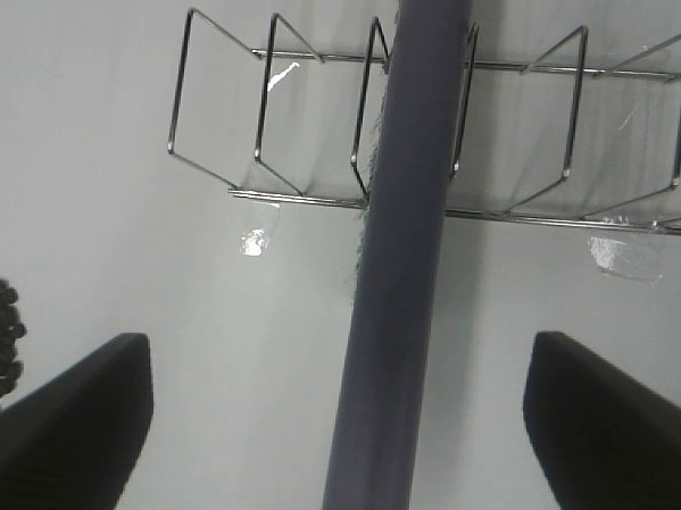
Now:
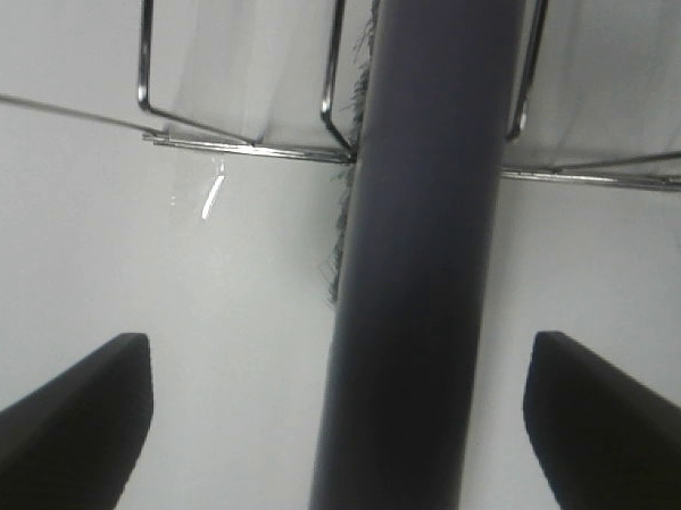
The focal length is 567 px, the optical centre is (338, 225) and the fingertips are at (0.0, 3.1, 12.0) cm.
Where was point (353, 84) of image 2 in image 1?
[368, 156]
